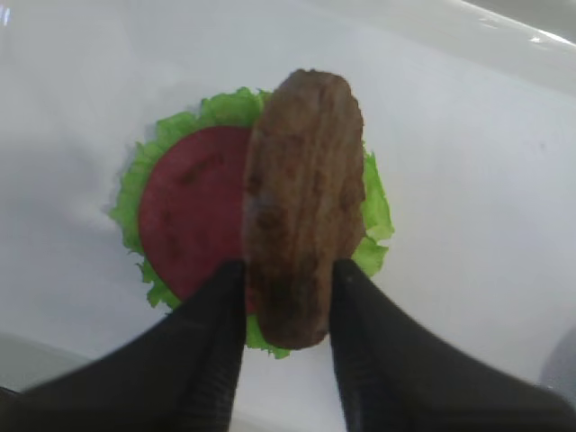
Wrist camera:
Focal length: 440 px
Operator: Need depth of pixel (346, 292) from the camera. A rough figure will do.
Robot: In this image, the depth of pixel (346, 292) is roughly 10 cm.
Operator: Need depth of the dark brown patty seen at (301, 216) from the camera. A rough figure will do.
Robot: In this image, the depth of the dark brown patty seen at (301, 216) is roughly 11 cm.
Operator: Need depth of pixel (473, 363) from the camera. A rough figure will do.
Robot: In this image, the depth of pixel (473, 363) is roughly 7 cm.
